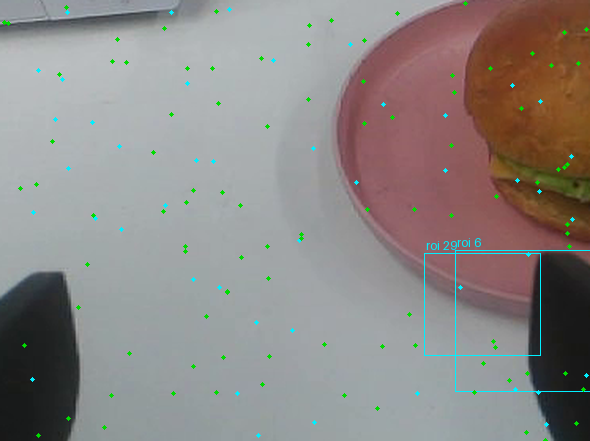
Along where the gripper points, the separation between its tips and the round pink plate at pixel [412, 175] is 28.3 centimetres.
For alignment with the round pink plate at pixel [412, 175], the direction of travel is right.
